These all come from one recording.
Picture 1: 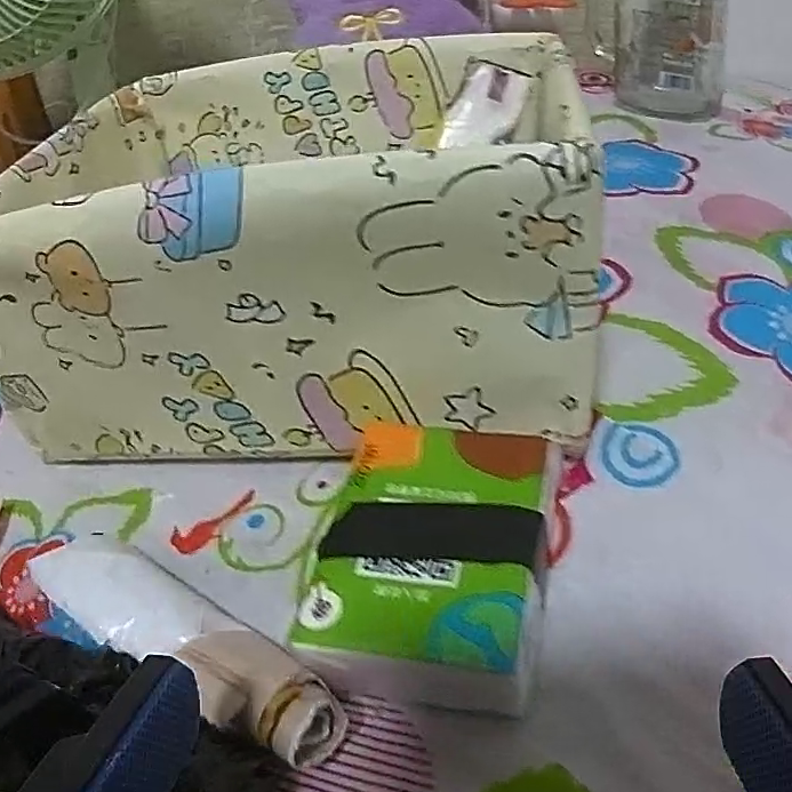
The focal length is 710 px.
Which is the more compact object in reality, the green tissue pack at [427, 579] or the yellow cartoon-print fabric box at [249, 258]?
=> the green tissue pack
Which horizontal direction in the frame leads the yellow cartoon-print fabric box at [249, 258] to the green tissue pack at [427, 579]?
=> right
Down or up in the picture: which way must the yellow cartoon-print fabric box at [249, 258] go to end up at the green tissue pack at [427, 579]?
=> down
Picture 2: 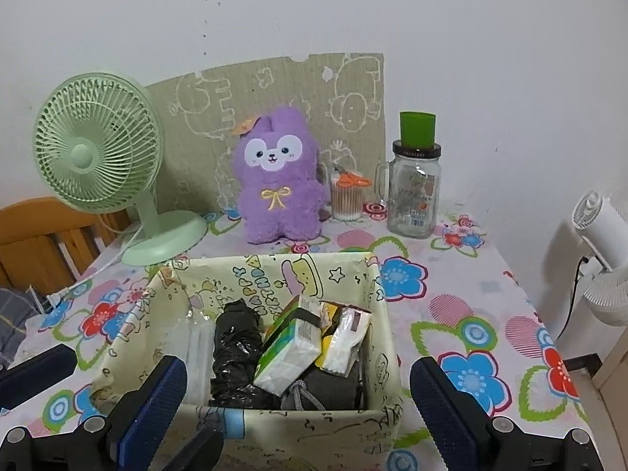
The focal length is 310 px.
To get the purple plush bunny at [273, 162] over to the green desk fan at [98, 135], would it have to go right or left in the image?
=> left
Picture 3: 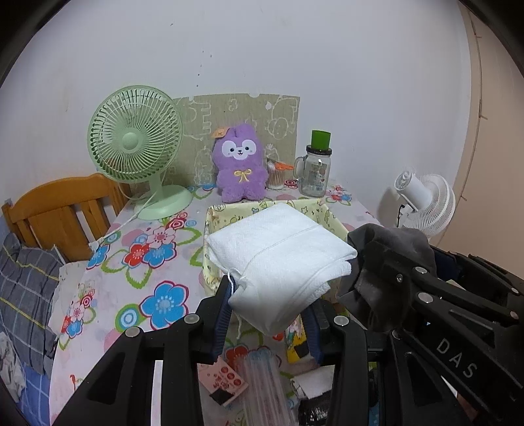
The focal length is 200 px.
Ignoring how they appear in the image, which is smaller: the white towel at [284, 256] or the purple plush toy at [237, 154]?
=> the white towel
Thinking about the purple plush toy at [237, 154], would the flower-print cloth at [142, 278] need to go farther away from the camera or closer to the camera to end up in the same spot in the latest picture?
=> farther
